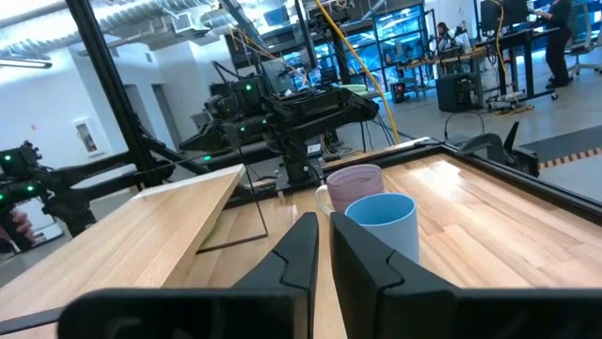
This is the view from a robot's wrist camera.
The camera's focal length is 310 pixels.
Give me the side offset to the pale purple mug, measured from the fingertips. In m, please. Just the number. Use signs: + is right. 0.07
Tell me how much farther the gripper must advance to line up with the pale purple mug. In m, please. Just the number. 0.31
